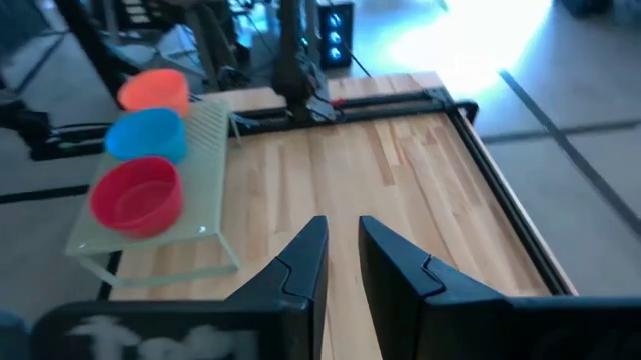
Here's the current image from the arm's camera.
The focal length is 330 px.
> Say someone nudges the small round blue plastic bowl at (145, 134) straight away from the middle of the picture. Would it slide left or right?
Left.
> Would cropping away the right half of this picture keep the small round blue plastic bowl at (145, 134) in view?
Yes.
